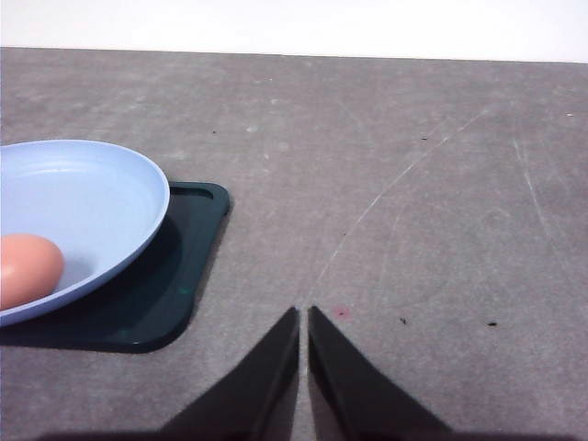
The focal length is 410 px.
Along the viewing direction, how far away is the spot at x=240, y=44? Roughly is fine.
680 millimetres.
Which sits in front relative to the camera, the spot at x=333, y=401 or the spot at x=236, y=234?
The spot at x=333, y=401.
Find the depth of the spot at x=487, y=211. Roughly is fine.
347 millimetres.
Compute the depth of the spot at x=17, y=274 in camera coordinates. Roughly is fine.
223 millimetres.
Identify whichever of the spot at x=144, y=382 and the spot at x=207, y=422 lies farther from the camera.
The spot at x=144, y=382.
How long would a straight line from the spot at x=207, y=422 to the spot at x=240, y=44 be? Roughly is fine.
696 millimetres.
Distance of the spot at x=17, y=274 relative to the spot at x=333, y=401? Roughly is fine.
216 millimetres.
